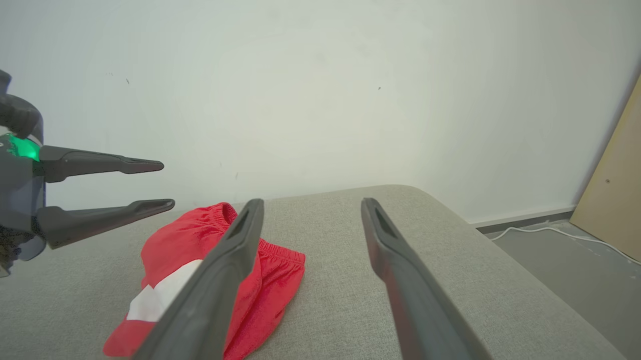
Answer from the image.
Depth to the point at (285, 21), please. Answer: Around 51.0 centimetres.
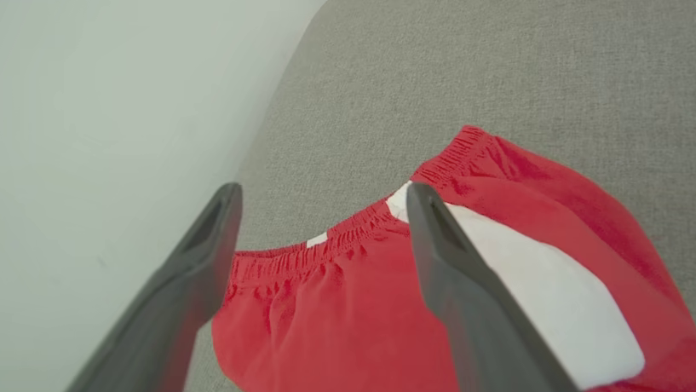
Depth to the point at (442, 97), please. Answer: Around 31.6 centimetres.
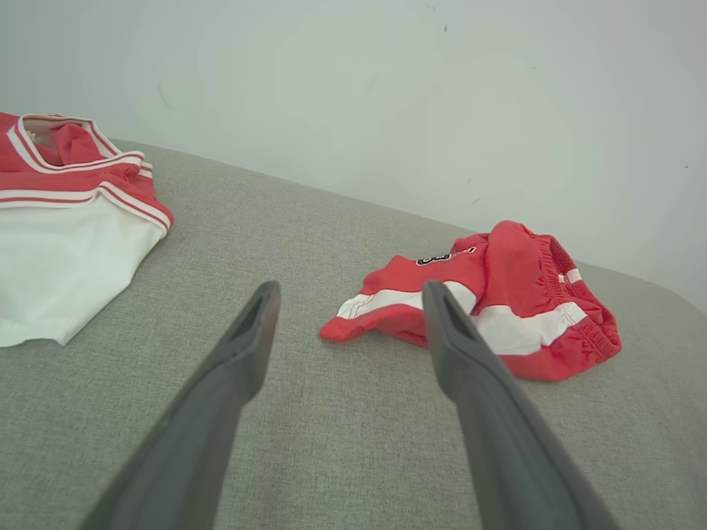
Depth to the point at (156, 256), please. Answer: Around 26.1 centimetres.
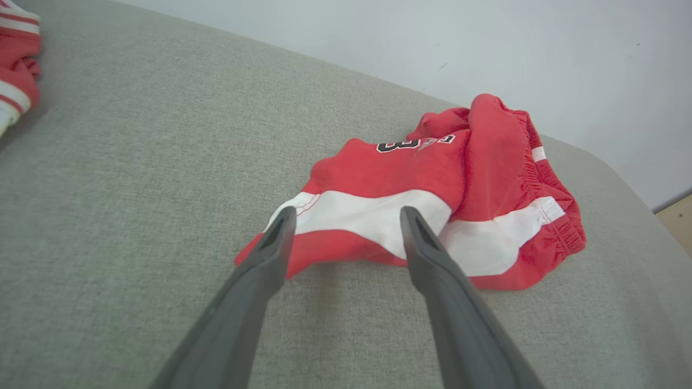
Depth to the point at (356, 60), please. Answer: Around 49.1 centimetres.
